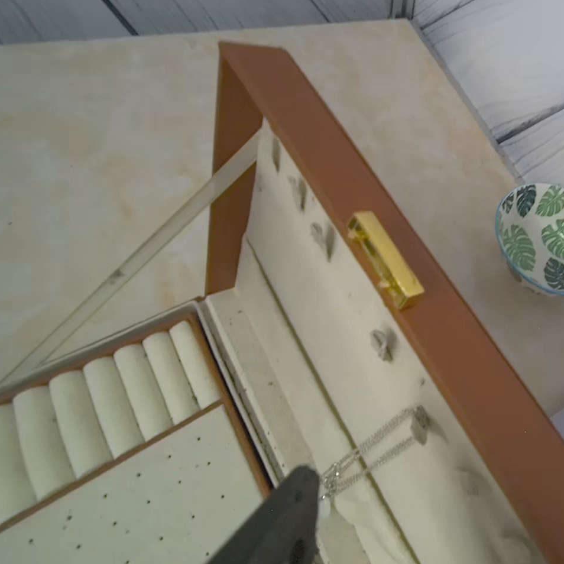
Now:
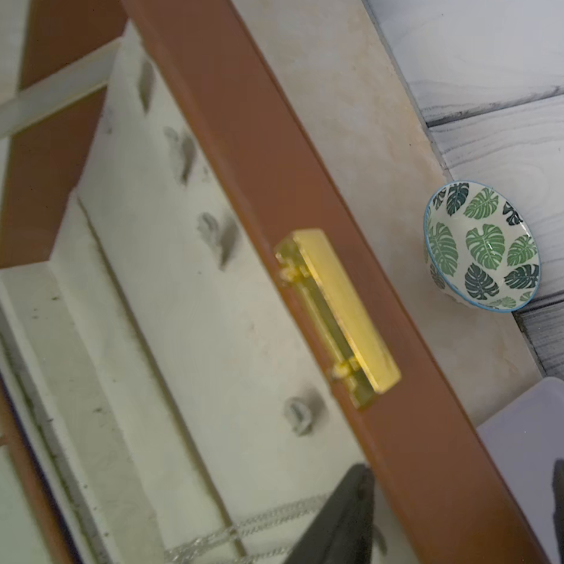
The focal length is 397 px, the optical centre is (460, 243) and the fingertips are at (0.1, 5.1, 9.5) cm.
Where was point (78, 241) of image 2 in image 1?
[249, 267]
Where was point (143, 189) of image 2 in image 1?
[281, 222]
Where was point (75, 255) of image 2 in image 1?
[248, 277]
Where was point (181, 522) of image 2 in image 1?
[326, 453]
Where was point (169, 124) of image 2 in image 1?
[290, 174]
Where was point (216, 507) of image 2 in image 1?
[345, 437]
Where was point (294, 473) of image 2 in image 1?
[387, 395]
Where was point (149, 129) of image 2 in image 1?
[280, 181]
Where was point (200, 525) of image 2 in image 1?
[337, 453]
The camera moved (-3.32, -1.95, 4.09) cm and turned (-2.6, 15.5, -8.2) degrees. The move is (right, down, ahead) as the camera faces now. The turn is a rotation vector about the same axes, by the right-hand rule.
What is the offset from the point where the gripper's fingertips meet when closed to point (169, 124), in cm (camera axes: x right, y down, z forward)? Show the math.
In image 1: (290, 174)
Lens distortion: small
With the camera's turn undone = (290, 174) rotated by (2.6, -15.5, 8.2) degrees = (156, 105)
Shift in y = 105 - 124 = -19 px
Pixels from centre = 105 - 243 = -138 px
Depth = (focal length * move down - pixels from centre * move ahead) / shift = (397 * (-1.95) - (-138) * 4.09) / (-19) = (-774.15 - (-564.42)) / (-19) = -209.73 / (-19) = 11.0 cm
Right of the camera ~ -8.1 cm
Down from the camera ~ -3.1 cm
Offset = (right, down, depth) - fingertips = (-8.1, -3.1, 11.0) - (0.1, 5.1, 9.5) = (-8.2, -8.2, 1.5) cm
Is that point where the fingertips would close? no
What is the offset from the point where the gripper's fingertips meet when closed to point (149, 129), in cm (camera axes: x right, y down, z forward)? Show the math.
In image 1: (280, 181)
Lens distortion: small
With the camera's turn undone = (280, 181) rotated by (2.6, -15.5, 8.2) degrees = (141, 110)
Shift in y = 110 - 129 = -19 px
Pixels from centre = 110 - 243 = -133 px
Depth = (focal length * move down - pixels from centre * move ahead) / shift = (397 * (-1.95) - (-133) * 4.09) / (-19) = (-774.15 - (-543.97)) / (-19) = -230.18 / (-19) = 12.1 cm
Right of the camera ~ -9.5 cm
Down from the camera ~ -3.3 cm
Offset = (right, down, depth) - fingertips = (-9.5, -3.3, 12.1) - (0.1, 5.1, 9.5) = (-9.6, -8.4, 2.6) cm
Is that point where the fingertips would close? no
